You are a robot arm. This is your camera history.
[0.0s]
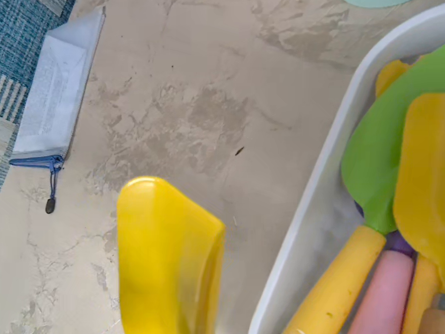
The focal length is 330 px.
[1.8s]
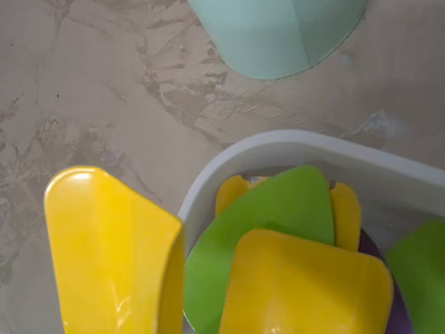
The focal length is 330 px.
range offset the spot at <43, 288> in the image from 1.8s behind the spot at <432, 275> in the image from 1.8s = 12.1 centimeters
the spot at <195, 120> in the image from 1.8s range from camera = 26.6 centimeters
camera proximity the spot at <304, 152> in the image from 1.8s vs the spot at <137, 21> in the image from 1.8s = the spot at <304, 152> in the image from 1.8s
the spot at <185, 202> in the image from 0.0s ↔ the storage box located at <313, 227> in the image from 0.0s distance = 13.6 centimeters
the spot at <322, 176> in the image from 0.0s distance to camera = 21.8 centimeters
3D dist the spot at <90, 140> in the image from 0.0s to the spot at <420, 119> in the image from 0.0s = 38.1 centimeters
